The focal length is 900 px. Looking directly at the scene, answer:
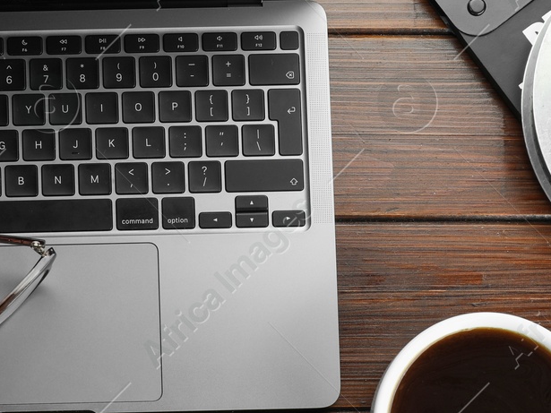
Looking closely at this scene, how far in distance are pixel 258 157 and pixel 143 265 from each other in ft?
0.39

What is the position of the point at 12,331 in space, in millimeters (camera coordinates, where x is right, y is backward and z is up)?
(-197, -658, -93)

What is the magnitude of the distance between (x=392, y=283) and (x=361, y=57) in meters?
0.18

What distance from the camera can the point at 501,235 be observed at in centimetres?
73

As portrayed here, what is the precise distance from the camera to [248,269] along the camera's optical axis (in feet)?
2.19

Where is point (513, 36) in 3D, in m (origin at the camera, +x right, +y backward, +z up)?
(0.19, -0.74, 0.13)

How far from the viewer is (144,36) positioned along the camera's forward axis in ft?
2.26

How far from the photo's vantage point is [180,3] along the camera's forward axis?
0.69 metres

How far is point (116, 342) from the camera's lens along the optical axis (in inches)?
26.1

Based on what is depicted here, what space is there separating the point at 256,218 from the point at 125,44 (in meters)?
0.16

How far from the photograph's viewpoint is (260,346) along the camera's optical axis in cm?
67

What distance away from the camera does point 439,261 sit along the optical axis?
0.72 metres

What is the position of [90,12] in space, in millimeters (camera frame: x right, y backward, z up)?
(-141, -690, 147)

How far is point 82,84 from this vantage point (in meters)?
0.68

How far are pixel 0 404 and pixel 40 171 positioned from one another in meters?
0.18

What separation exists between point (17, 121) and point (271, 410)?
0.29 meters

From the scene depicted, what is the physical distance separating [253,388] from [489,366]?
17cm

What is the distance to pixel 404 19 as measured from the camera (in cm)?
75

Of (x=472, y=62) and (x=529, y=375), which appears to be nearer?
(x=529, y=375)
